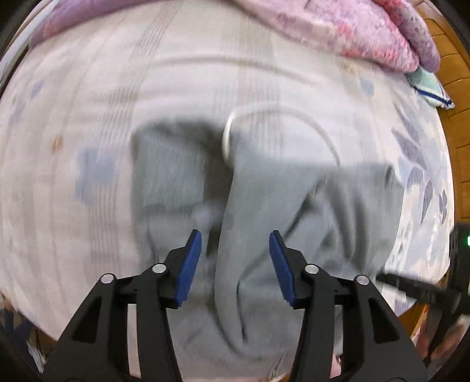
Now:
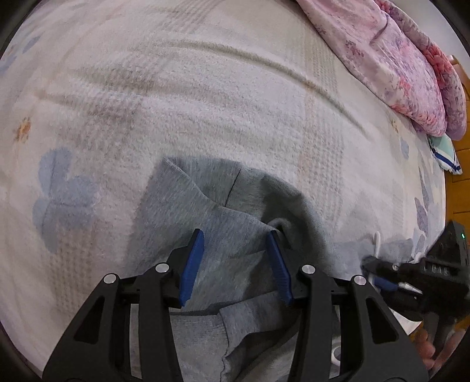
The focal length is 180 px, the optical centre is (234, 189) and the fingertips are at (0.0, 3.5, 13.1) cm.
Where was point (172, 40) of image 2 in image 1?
[142, 64]
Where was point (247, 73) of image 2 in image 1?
[192, 71]
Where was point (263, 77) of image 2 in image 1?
[205, 69]
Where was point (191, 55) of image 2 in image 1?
[156, 70]
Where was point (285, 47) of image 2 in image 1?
[221, 40]
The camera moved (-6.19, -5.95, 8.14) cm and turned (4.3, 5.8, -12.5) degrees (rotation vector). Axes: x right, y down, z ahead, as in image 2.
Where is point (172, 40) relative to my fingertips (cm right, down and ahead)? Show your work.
Match in image 1: (142, 64)
Lens distortion: too large to triangulate
Depth ≈ 13.9 cm
Right of the camera ≈ -6.9 cm
Down from the camera ≈ -16.4 cm
From the fingertips = (right, down, depth) - fingertips = (-6.9, -16.4, 13.9) - (0.0, 3.5, 13.1) = (-6.9, -19.9, 0.8) cm
Between the fingers? no
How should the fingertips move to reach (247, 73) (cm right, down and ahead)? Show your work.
Match in image 1: (192, 71)
Lens distortion: too large to triangulate
Depth ≈ 16.2 cm
Right of the camera ≈ 1.3 cm
Down from the camera ≈ -12.4 cm
From the fingertips = (right, down, depth) - fingertips = (1.3, -12.4, 16.2) - (0.0, 3.5, 13.1) = (1.3, -15.9, 3.1) cm
Between the fingers? no
